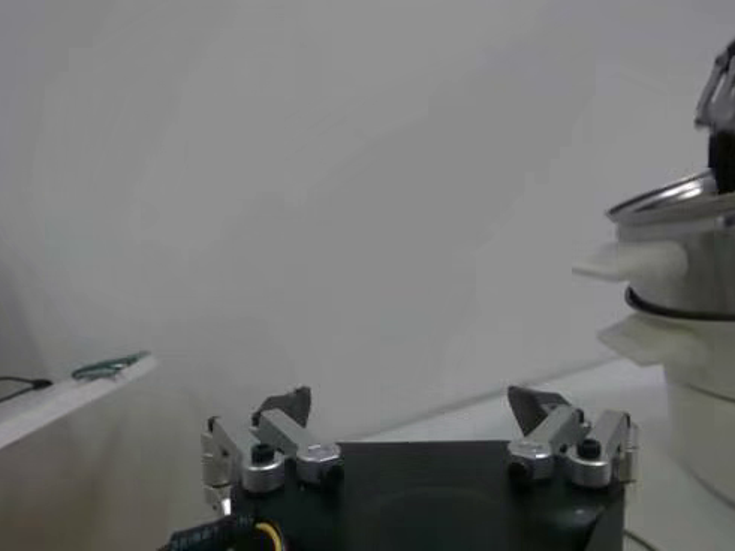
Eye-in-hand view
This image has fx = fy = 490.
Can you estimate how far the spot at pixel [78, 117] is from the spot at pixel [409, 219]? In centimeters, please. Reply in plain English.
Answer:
~47.4 centimetres
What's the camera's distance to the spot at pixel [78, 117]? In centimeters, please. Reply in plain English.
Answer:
Close to 68.4 centimetres.
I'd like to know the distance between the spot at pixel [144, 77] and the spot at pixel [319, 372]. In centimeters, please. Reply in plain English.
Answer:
Roughly 46.7 centimetres in a straight line.
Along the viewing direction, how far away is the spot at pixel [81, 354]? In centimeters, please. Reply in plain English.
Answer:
I'd say 71.4 centimetres.
